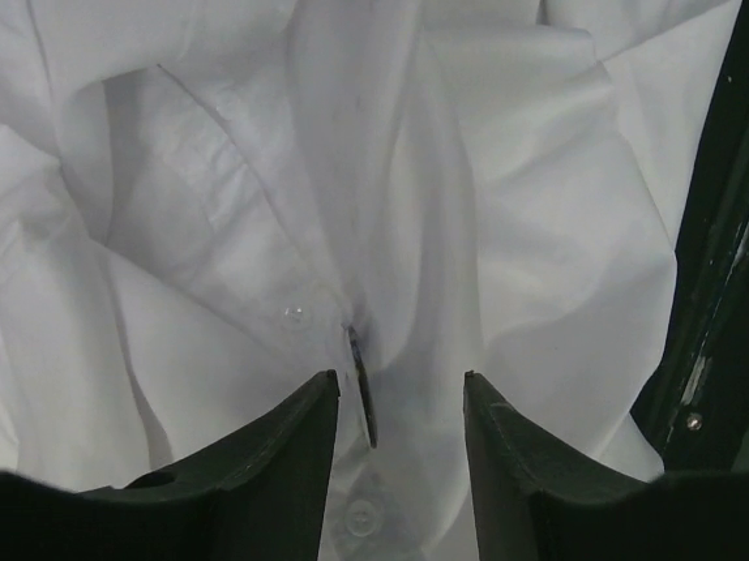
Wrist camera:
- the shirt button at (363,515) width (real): 1.1 cm
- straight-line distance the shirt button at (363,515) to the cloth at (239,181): 12.8 cm
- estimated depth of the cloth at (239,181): 19.0 cm
